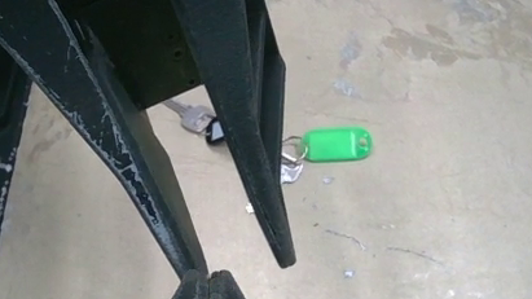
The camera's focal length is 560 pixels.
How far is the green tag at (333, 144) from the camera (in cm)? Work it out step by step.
True size ≈ 4.6 cm
Edge pixels: (303, 144), (370, 144)
Apparent size = 370 - 303 = 67 px
Depth = focal length × true size / apparent size = 560 × 4.6 / 67 = 38.4 cm
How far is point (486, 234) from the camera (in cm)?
34.7
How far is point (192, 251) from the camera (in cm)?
15.9
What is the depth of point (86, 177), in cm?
40.1
